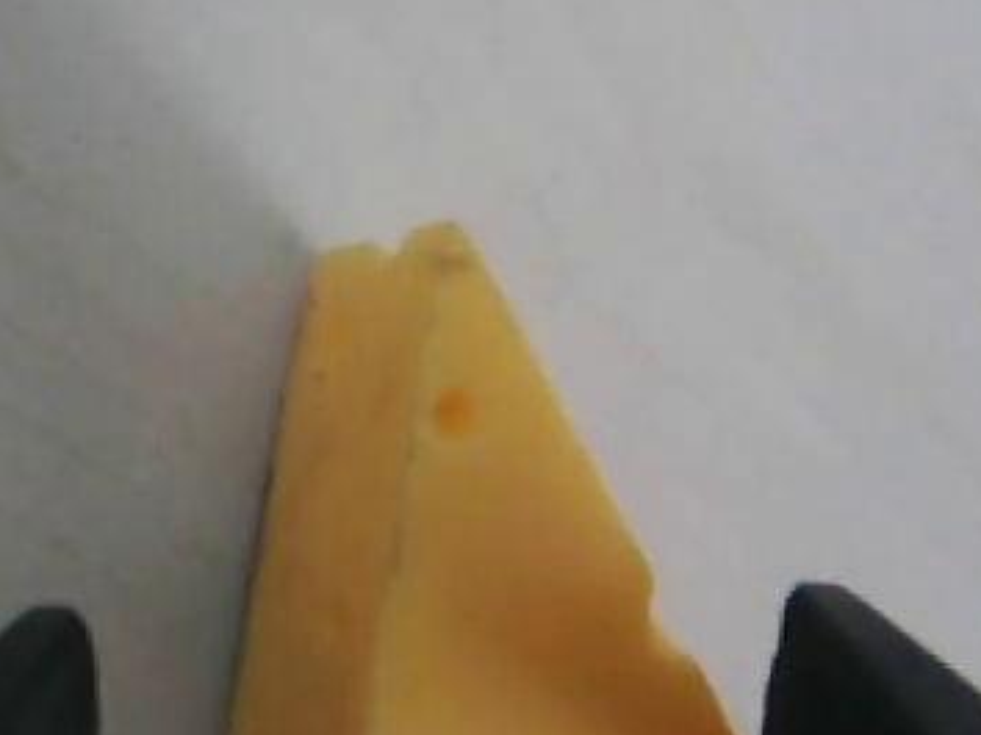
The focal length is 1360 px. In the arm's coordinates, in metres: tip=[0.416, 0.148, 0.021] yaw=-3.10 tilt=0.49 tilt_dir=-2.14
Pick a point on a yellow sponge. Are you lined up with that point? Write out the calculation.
Yellow sponge: pixel (469, 642)
Going straight down, the gripper lands at: (428, 694)
Gap right in the image ≈ 0.000 m
Gap up in the image ≈ 0.006 m
Image right, in the arm's axes = (cos(yaw), sin(yaw)) = (cos(-3.10), sin(-3.10)) = (-0.999, -0.042)
Image up, in the arm's axes = (-sin(yaw), cos(yaw)) = (0.042, -0.999)
Move = gap right · image right + gap up · image up = 0.000 · (-0.999, -0.042) + 0.006 · (0.042, -0.999) = (0.000, -0.006) m
Target = tip + move = (0.416, 0.148) + (0.000, -0.006) = (0.416, 0.142) m
Length of the move = √(0.000² + (-0.006)²) = 0.006 m
Lined up (within 0.02 m)? 0.006 < 0.02, so yes
